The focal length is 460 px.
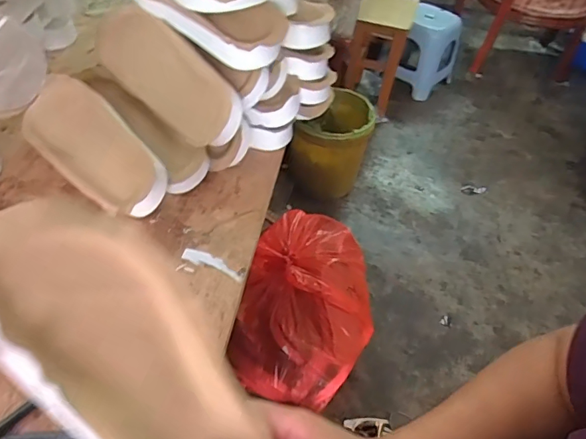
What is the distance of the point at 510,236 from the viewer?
1580mm

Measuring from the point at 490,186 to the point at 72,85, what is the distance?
1.565m

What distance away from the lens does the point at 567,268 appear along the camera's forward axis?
1494mm

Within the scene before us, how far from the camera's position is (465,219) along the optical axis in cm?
161.6

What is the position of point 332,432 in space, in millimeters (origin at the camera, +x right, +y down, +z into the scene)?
(29, 157, 330)

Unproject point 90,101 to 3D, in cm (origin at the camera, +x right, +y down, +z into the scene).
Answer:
(-24.1, -13.9, 55.4)

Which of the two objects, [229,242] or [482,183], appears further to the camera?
[482,183]

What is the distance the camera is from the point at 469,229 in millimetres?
1581

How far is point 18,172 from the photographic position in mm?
575

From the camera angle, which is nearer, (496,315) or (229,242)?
(229,242)

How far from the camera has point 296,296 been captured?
109.6 centimetres

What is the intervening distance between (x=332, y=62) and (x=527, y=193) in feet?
3.177

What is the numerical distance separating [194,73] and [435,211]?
1.279 metres

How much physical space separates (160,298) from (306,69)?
0.436 meters

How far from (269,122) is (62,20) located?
0.420 meters

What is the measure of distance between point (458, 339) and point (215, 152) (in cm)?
98.0

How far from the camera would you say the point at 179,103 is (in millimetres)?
537

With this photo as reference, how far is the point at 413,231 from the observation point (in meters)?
1.543

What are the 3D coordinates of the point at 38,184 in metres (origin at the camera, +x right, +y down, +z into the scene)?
(-0.308, -0.041, 0.559)

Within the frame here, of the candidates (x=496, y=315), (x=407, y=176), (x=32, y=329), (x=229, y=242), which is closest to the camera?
(x=32, y=329)

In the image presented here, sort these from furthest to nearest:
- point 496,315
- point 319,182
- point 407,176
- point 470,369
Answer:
point 407,176 → point 319,182 → point 496,315 → point 470,369

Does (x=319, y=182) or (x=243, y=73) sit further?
(x=319, y=182)

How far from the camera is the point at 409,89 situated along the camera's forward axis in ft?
7.034
